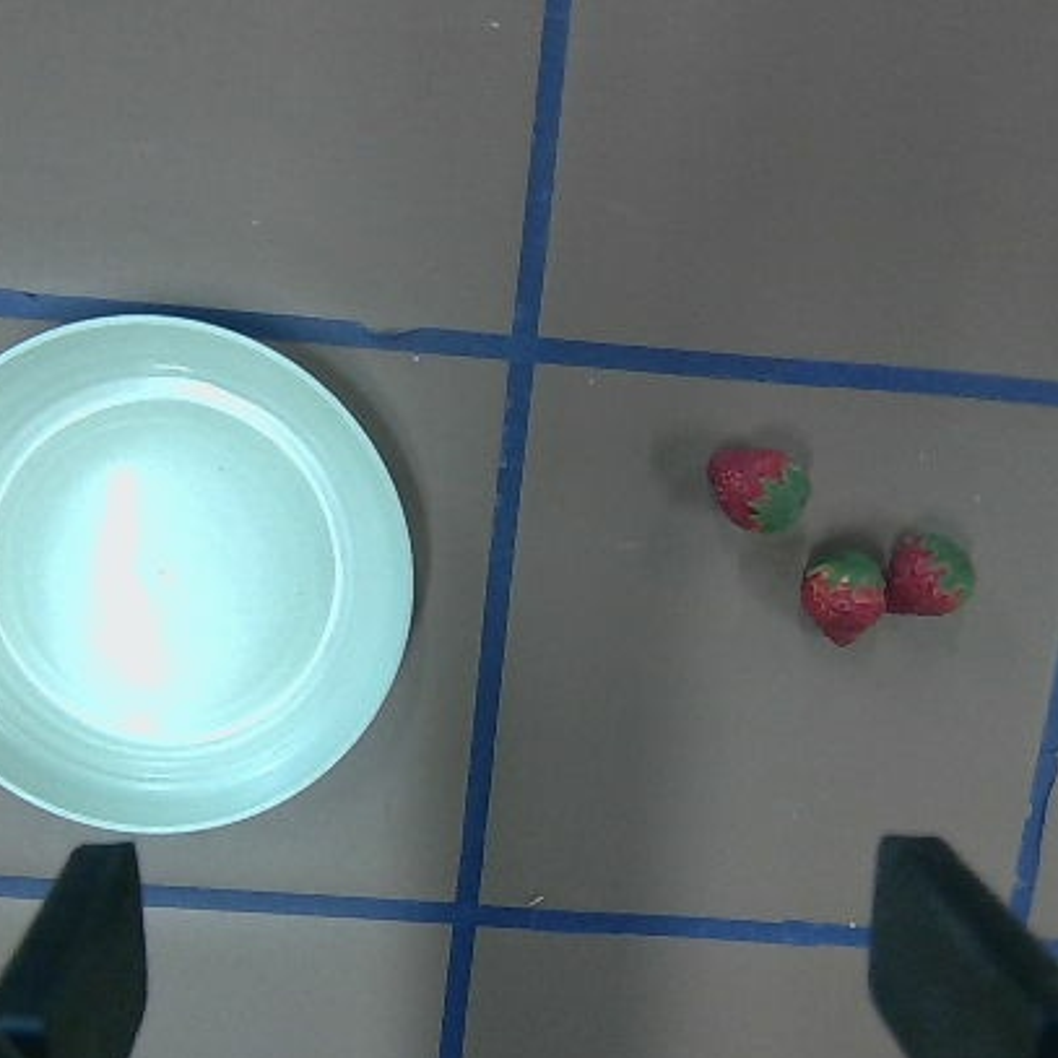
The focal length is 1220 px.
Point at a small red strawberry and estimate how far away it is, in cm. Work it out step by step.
Location: (757, 484)
Edges: (713, 490), (809, 490)
Apparent size = 809 − 713 = 96 px
Real size ≈ 3.5 cm
Depth = focal length × real size / apparent size = 1220 × 3.5 / 96 = 44.5 cm
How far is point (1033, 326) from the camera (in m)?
0.475
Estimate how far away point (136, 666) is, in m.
0.480
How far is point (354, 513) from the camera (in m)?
0.464
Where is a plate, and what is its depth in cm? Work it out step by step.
Location: (152, 562)
Edges: (149, 315), (149, 830)
Apparent size = 830 − 315 = 515 px
Real size ≈ 19.8 cm
Depth = focal length × real size / apparent size = 1220 × 19.8 / 515 = 46.9 cm
